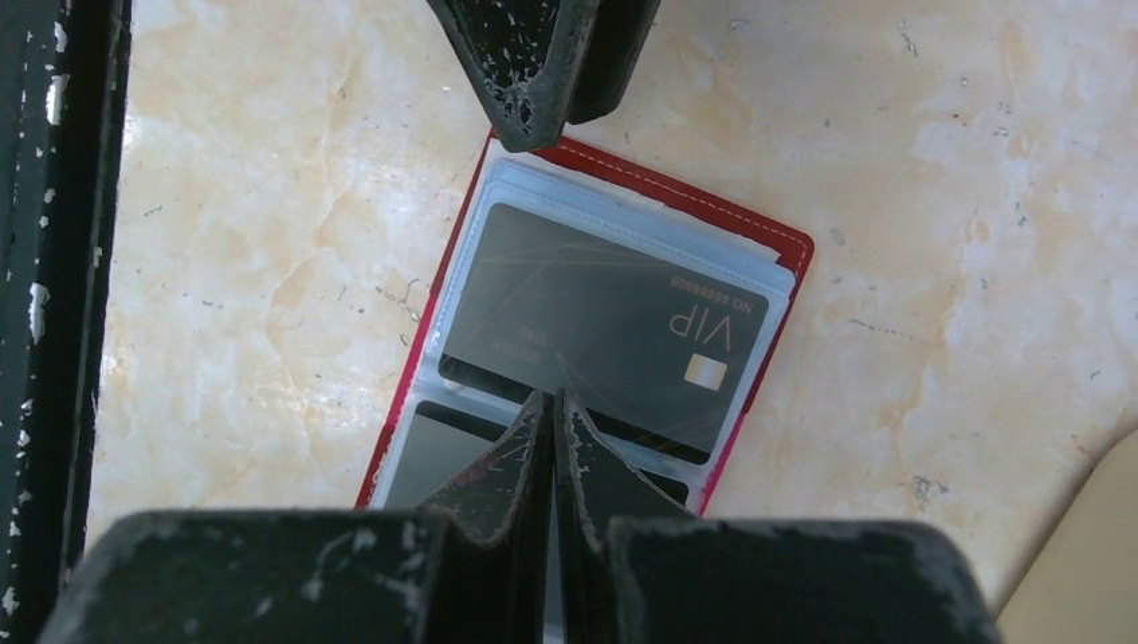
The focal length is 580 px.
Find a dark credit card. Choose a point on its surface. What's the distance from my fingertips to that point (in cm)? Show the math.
Where the fingertips would meet: pixel (553, 406), depth ≈ 14.9 cm
Dark credit card: pixel (587, 318), depth ≈ 16.9 cm
Forward = object depth - fingertip depth = 16.9 - 14.9 = 2.0 cm
Right of the fingertips ≈ 0.9 cm
Down from the fingertips ≈ -2.3 cm
Total distance = √(forward² + right² + down²) = √(2.0² + 0.9² + (-2.3)²) = 3.2 cm
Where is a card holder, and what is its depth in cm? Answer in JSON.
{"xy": [613, 289], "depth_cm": 16.8}
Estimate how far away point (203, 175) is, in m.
0.174
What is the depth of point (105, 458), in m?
0.182
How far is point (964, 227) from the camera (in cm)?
17.9
